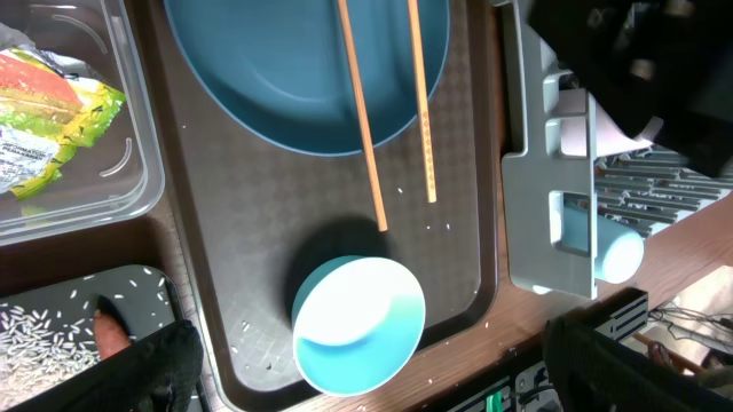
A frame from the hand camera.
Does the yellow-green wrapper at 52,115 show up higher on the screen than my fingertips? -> yes
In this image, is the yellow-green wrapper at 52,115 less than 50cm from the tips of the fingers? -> yes
